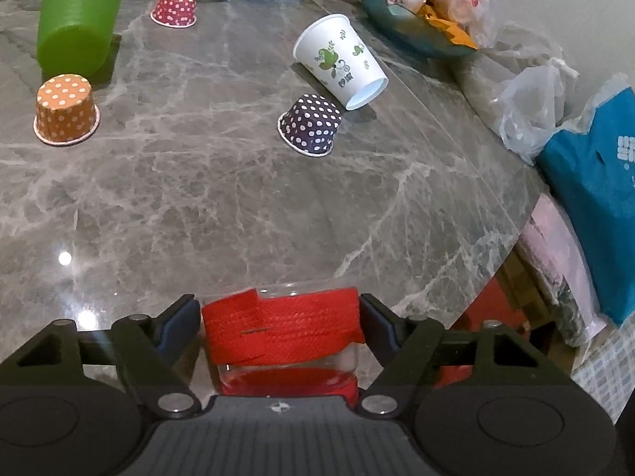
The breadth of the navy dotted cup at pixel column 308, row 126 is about 0.040 m.
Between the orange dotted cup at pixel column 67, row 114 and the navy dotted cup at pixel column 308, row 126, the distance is 0.167 m.
